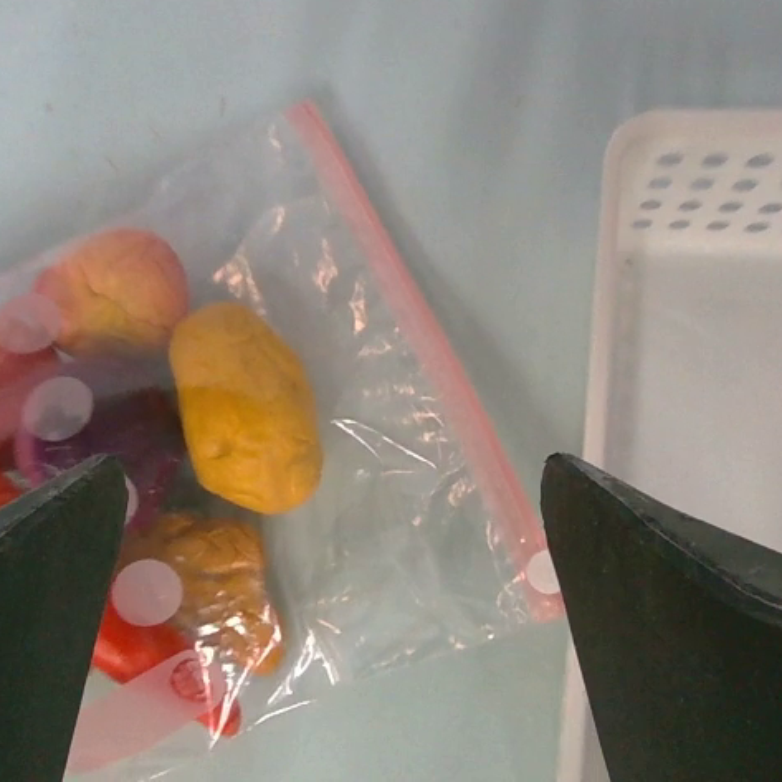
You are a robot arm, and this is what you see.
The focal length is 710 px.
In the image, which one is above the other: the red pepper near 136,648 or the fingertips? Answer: the fingertips
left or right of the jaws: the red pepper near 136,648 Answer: left
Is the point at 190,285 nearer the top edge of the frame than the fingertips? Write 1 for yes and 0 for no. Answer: 1
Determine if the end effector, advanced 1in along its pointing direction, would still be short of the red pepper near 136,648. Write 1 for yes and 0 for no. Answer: 0
